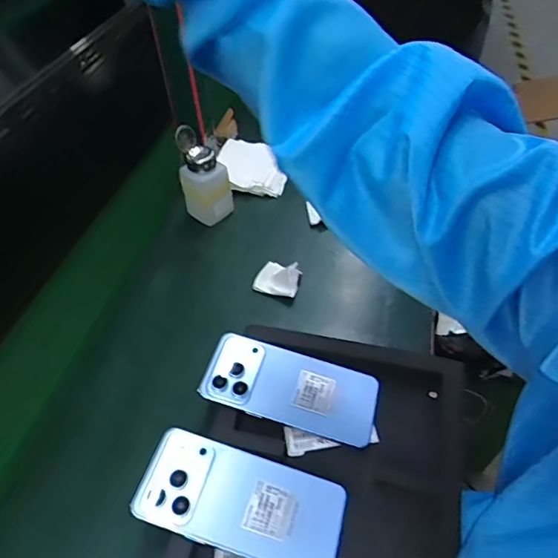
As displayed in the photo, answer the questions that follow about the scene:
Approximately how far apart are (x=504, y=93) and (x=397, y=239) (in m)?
0.096

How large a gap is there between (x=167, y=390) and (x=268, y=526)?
19.6 centimetres

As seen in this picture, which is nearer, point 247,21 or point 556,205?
point 556,205

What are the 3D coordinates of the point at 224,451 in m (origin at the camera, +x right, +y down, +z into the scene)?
(-0.047, 0.147, 0.409)

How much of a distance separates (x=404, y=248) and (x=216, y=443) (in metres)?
0.238

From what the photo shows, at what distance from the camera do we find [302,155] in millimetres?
274

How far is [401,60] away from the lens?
0.260 metres

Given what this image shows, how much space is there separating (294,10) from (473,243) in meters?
0.156

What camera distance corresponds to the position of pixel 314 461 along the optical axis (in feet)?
1.391

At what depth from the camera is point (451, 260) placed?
0.260m

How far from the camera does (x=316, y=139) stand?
0.269 m

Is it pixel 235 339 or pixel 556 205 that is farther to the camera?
pixel 235 339

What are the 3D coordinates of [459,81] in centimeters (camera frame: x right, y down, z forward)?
(9.3, -10.1, 24.5)

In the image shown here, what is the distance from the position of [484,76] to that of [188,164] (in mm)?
438

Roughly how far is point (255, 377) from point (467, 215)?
0.275 metres

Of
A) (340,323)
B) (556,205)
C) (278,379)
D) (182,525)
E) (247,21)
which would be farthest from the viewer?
(340,323)

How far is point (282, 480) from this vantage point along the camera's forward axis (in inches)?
15.79

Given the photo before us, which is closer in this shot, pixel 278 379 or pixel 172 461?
pixel 172 461

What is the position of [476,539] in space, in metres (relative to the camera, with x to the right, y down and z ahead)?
(0.119, 0.157, 0.289)

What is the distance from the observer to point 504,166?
241mm

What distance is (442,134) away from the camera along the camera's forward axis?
24.3 cm

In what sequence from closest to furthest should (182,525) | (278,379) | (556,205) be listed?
1. (556,205)
2. (182,525)
3. (278,379)

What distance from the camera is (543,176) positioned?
0.759 ft
